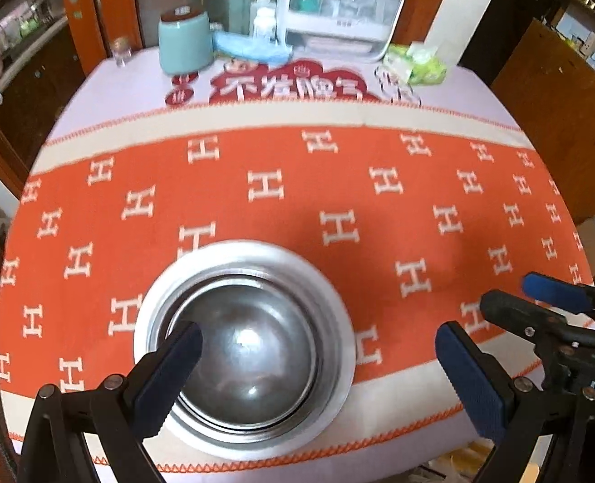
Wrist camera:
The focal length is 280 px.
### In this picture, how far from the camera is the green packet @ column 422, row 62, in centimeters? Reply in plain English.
Along the camera's viewing axis, the green packet @ column 422, row 62 is 49.4 cm out.

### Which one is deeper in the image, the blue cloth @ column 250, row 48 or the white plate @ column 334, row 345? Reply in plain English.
Measured from the camera, the farther of the white plate @ column 334, row 345 and the blue cloth @ column 250, row 48 is the blue cloth.

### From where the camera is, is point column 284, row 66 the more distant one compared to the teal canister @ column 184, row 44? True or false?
True.

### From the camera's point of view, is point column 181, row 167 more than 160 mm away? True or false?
True.

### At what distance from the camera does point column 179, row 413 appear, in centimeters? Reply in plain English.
From the viewpoint of this photo, point column 179, row 413 is 21.7 cm away.

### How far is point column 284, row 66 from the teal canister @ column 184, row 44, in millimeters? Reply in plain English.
From point column 284, row 66 to the teal canister @ column 184, row 44 it is 211 mm.

